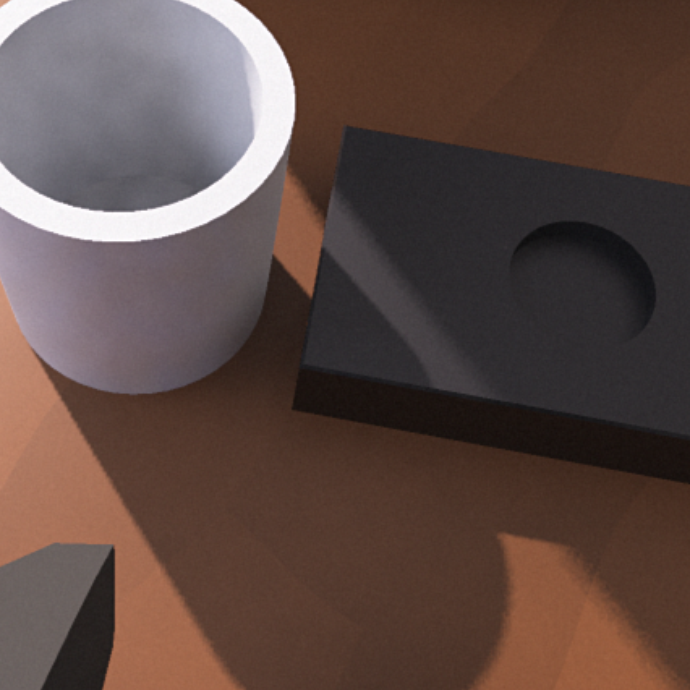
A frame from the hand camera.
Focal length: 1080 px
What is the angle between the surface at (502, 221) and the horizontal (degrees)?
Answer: ~0 degrees
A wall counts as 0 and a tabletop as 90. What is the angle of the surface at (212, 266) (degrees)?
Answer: ~1 degree
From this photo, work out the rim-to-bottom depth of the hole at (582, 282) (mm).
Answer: ~4 millimeters
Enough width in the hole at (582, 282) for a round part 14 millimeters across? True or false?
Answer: True
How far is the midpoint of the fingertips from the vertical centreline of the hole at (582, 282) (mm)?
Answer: ~63 millimeters
